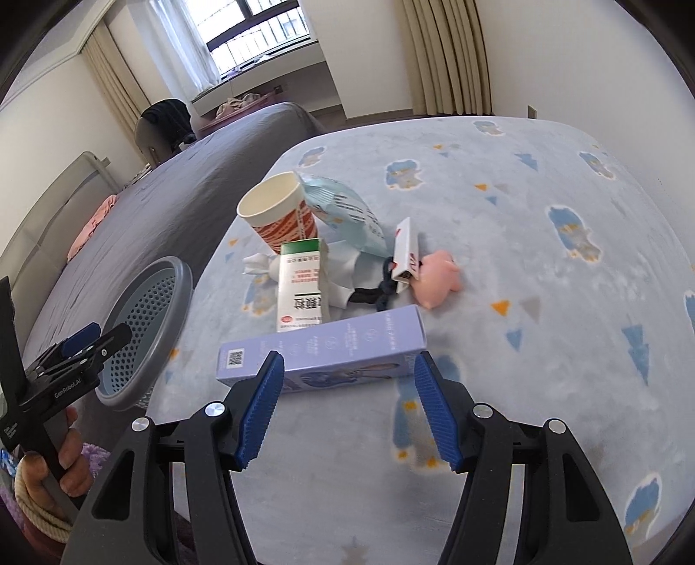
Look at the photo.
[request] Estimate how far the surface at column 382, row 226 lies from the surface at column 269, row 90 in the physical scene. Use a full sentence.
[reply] The vector from the surface at column 269, row 90 to the surface at column 382, row 226 has a length of 103.3 in.
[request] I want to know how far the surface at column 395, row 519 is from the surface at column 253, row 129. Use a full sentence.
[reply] Going straight from the surface at column 395, row 519 to the surface at column 253, row 129 covers 40.1 in.
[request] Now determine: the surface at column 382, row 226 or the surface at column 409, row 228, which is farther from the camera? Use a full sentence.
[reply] Between the surface at column 382, row 226 and the surface at column 409, row 228, the greater distance from the camera belongs to the surface at column 382, row 226.
